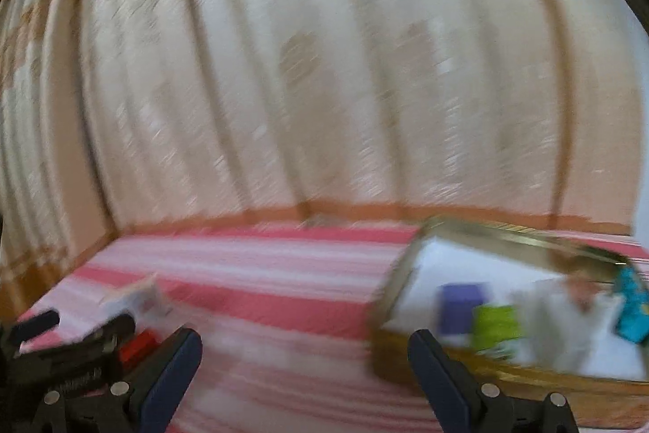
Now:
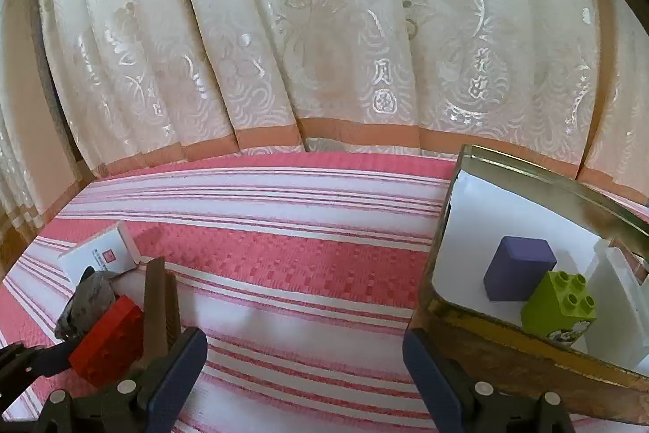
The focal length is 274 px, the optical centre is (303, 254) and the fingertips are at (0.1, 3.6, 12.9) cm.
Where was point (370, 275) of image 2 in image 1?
[346, 320]
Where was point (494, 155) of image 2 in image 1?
[458, 221]
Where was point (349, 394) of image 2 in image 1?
[332, 402]
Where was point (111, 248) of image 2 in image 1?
[146, 299]
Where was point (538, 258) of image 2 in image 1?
[465, 298]
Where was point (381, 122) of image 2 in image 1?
[368, 202]
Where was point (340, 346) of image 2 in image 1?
[320, 368]
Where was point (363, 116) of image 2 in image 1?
[353, 198]
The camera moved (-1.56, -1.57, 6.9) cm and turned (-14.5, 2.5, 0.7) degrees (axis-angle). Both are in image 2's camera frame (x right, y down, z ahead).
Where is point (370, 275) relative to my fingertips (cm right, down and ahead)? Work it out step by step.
Same point in image 1: (346, 320)
Lens distortion: small
Corrected for the turn = (346, 320) rotated by (14.5, -2.5, -0.7) degrees = (333, 249)
Shift in x = 333 - 370 = -37 px
Pixels from centre = 333 - 303 = 30 px
Depth = (focal length * move right - pixels from centre * move ahead) / shift = (274 * (-1.56) - 30 * 6.9) / (-37) = (-427.44 - 207) / (-37) = -634.44 / (-37) = 17.1 cm
Right of the camera = (x - centre x) * depth / focal length = (370 - 303) * 17.1 / 274 = 4.2 cm
Down from the camera = (y - centre y) * depth / focal length = (275 - 254) * 17.1 / 274 = 1.3 cm
From the fingertips = (right, down, depth) - fingertips = (4.2, 1.3, 17.1) - (0.1, 3.6, 12.9) = (4.1, -2.3, 4.2) cm
If I closed now, would that point be between the fingertips? no
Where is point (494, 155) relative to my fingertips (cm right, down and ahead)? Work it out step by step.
Same point in image 1: (458, 221)
Lens distortion: too large to triangulate
Estimated depth ~ 19.8 cm
Right of the camera ~ 18.0 cm
Down from the camera ~ -9.4 cm
From the fingertips = (right, down, depth) - fingertips = (18.0, -9.4, 19.8) - (0.1, 3.6, 12.9) = (17.9, -13.0, 6.9) cm
If I closed now, would that point be between the fingertips? no
